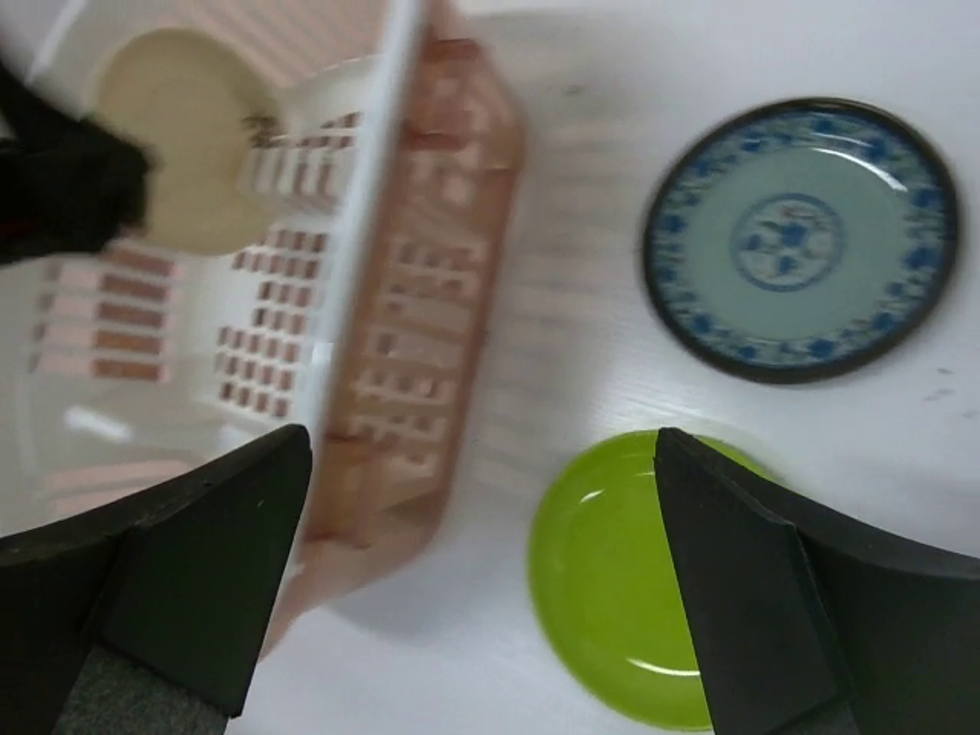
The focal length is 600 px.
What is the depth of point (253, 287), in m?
0.49
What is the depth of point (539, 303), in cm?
38.4
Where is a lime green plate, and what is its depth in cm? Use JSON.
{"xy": [604, 582], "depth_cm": 33.5}
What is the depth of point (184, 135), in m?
0.42
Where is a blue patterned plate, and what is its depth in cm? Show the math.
Position in the image: (801, 241)
Edges: (800, 100), (800, 382)
Apparent size = 382 − 100 = 282 px
Real size ≈ 14.9 cm
Distance = focal length × real size ÷ apparent size = 600 × 14.9 ÷ 282 = 31.7 cm
